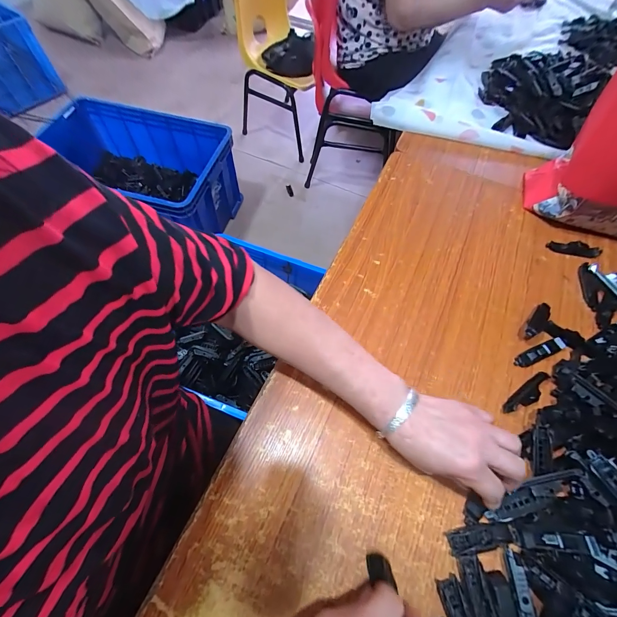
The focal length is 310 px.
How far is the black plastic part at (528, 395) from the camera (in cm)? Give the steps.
Endpoints: (504, 413), (547, 373)
Physical span: about 7.6 cm
Span in the image = sqrt((547 - 504)^2 + (413 - 373)^2) = 59 px
Depth = focal length * physical span / span in the image = 310 * 7.6 / 59 = 39.9 cm
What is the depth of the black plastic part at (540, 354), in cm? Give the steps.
Endpoints: (514, 365), (564, 341)
Physical span: about 7.6 cm
Span in the image = sqrt((564 - 514)^2 + (365 - 341)^2) = 55 px
Depth = focal length * physical span / span in the image = 310 * 7.6 / 55 = 42.8 cm
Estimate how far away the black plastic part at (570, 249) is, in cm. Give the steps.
Endpoints: (545, 244), (601, 252)
Physical span: about 9.3 cm
Span in the image = sqrt((601 - 545)^2 + (252 - 244)^2) = 57 px
Depth = focal length * physical span / span in the image = 310 * 9.3 / 57 = 50.6 cm
